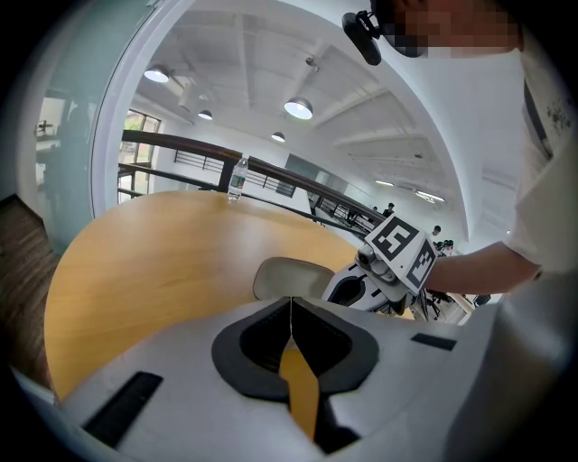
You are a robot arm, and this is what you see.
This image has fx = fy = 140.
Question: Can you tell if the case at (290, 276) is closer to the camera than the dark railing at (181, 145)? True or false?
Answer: true

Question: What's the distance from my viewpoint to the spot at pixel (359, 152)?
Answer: Close to 488.7 centimeters.

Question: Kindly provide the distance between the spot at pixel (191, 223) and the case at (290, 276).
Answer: approx 29.1 centimeters

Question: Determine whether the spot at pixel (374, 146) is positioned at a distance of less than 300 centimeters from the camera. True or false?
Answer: false

